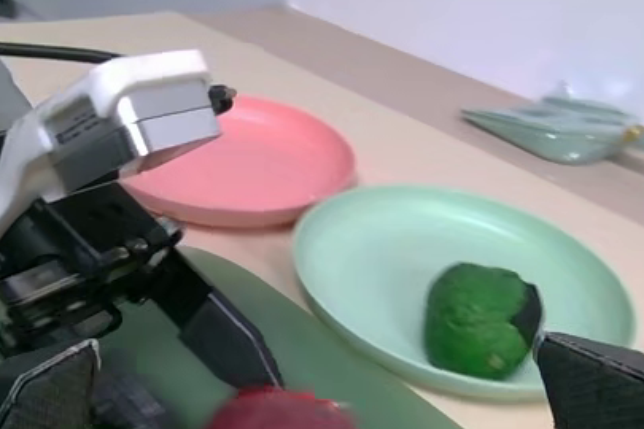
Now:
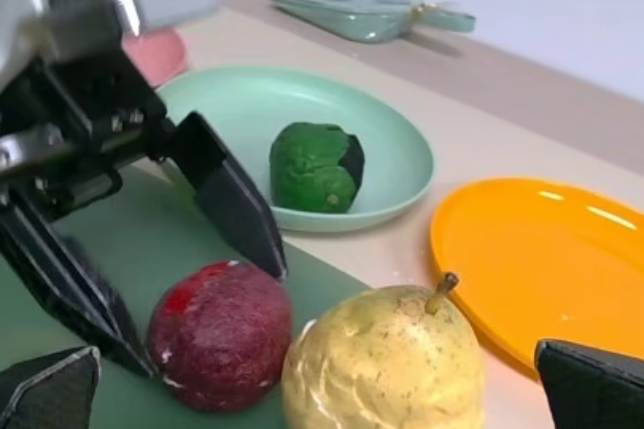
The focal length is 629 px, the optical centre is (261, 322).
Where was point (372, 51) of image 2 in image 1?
[573, 174]
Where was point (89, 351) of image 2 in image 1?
on the gripper
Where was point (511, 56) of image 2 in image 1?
out of view
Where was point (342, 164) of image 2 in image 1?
[513, 321]
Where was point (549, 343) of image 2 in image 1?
on the gripper
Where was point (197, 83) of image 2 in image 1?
[359, 201]
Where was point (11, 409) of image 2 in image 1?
on the gripper
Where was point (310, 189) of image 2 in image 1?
[469, 346]
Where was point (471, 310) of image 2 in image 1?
out of view
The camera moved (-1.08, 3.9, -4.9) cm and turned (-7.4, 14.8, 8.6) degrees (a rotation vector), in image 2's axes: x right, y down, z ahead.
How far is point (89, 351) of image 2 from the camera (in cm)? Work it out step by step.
Same point in image 1: it moves with the camera, so can't triangulate
Depth ≈ 9.8 cm
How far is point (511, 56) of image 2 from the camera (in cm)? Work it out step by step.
Same point in image 1: out of view, so can't triangulate
Depth ≈ 68.5 cm
